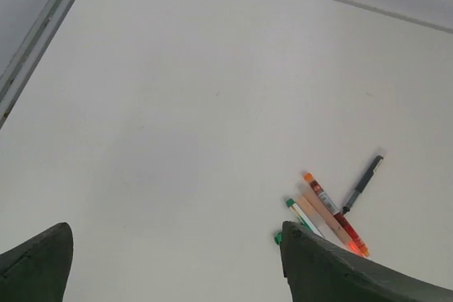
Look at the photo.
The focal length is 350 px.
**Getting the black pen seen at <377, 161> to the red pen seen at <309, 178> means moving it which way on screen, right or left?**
left

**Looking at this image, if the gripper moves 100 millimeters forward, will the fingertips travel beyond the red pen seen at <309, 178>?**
No.

